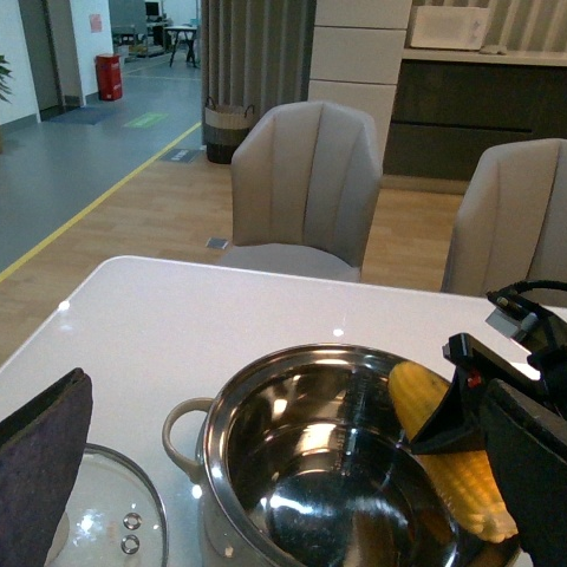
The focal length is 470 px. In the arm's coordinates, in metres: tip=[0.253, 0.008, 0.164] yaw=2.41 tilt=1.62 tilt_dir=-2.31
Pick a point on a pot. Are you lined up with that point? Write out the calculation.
Pot: at (220, 438)
Going straight down, the gripper lands: below the picture
Offset right in the picture ~ -0.020 m
Offset up in the picture ~ 0.190 m
Picture right, in the arm's axes = (cos(yaw), sin(yaw)) = (cos(2.41), sin(2.41)) = (-0.744, 0.668)
Picture up, in the arm's axes = (-sin(yaw), cos(yaw)) = (-0.668, -0.744)
Move = offset right * picture right + offset up * picture up = -0.020 * (-0.744, 0.668) + 0.190 * (-0.668, -0.744) = (-0.112, -0.155) m
New position = tip + move = (0.253, 0.008) + (-0.112, -0.155) = (0.141, -0.147) m
Length of the move = sqrt((-0.112)**2 + (-0.155)**2) = 0.191 m
Lined up (within 0.02 m)? 0.191 >= 0.02, so no
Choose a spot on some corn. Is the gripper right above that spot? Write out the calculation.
Corn: at (449, 460)
Going straight down, the gripper lands: below the picture
Offset right in the picture ~ 0.123 m
Offset up in the picture ~ 0.127 m
Picture right, in the arm's axes = (cos(yaw), sin(yaw)) = (cos(2.41), sin(2.41)) = (-0.744, 0.668)
Picture up, in the arm's axes = (-sin(yaw), cos(yaw)) = (-0.668, -0.744)
Move = offset right * picture right + offset up * picture up = 0.123 * (-0.744, 0.668) + 0.127 * (-0.668, -0.744) = (-0.176, -0.012) m
New position = tip + move = (0.253, 0.008) + (-0.176, -0.012) = (0.077, -0.004) m
Length of the move = sqrt((-0.176)**2 + (-0.012)**2) = 0.176 m
Lined up (within 0.02 m)? 0.176 >= 0.02, so no
